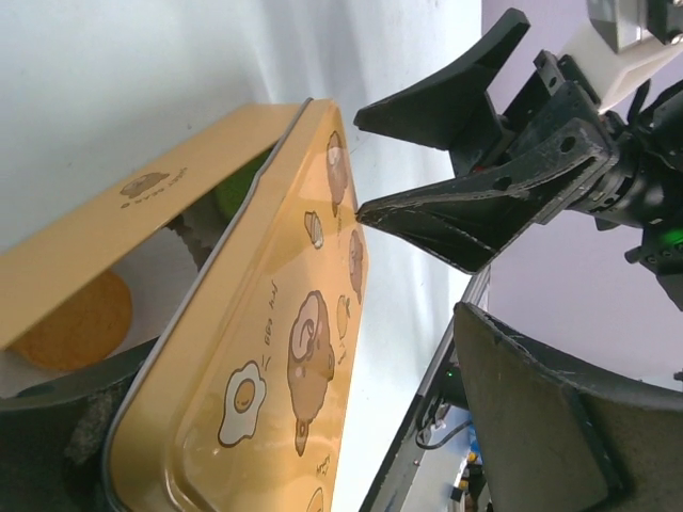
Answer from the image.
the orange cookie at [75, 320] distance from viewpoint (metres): 0.155
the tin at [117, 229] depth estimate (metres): 0.136
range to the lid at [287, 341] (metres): 0.130
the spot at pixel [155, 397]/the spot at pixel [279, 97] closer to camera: spot at pixel [155, 397]
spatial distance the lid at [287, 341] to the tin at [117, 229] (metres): 0.067
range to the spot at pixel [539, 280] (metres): 0.867
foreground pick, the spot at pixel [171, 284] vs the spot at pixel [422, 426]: spot at pixel [171, 284]
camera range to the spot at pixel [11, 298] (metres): 0.114
